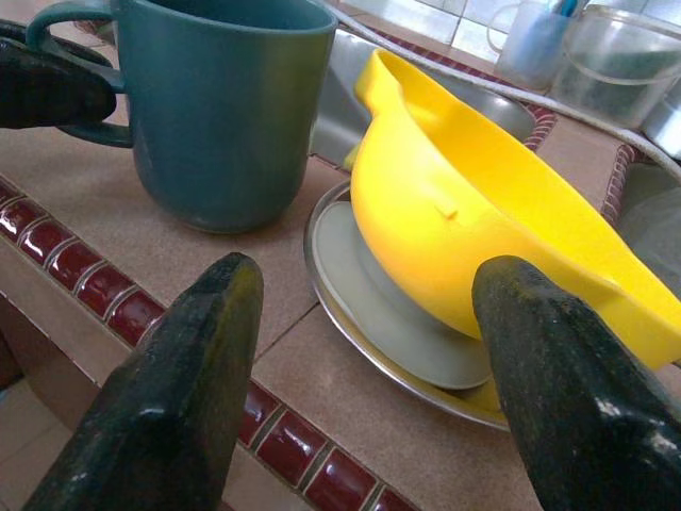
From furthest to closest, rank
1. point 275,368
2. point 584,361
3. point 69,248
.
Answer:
point 69,248 → point 275,368 → point 584,361

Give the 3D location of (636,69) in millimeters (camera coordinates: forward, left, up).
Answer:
(407, -284, 174)

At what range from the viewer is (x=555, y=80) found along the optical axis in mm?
461

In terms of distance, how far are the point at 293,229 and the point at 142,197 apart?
0.08 meters

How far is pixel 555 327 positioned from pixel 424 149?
0.217 feet

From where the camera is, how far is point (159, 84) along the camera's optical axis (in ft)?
0.48

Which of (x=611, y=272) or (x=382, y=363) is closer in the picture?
(x=382, y=363)

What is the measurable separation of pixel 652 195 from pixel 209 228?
0.44 metres

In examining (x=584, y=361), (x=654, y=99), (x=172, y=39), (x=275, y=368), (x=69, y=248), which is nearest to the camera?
(x=584, y=361)

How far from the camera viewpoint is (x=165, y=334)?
0.216 feet

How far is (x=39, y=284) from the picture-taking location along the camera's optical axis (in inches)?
7.62

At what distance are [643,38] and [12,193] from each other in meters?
0.52

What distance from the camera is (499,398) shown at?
88 mm

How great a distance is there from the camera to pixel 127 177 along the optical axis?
0.23 meters

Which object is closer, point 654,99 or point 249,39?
point 249,39

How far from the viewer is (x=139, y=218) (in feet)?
0.68

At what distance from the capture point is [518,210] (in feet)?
0.65

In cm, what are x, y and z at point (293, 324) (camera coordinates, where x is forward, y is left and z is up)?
(18.1, 2.0, -3.1)

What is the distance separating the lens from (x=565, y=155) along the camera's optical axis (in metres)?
0.38

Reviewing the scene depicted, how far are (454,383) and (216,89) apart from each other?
131 mm

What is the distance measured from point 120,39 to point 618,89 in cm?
44.9

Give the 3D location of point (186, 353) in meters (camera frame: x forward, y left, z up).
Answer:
(0.062, 0.022, -0.015)

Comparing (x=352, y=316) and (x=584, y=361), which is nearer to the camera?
(x=584, y=361)
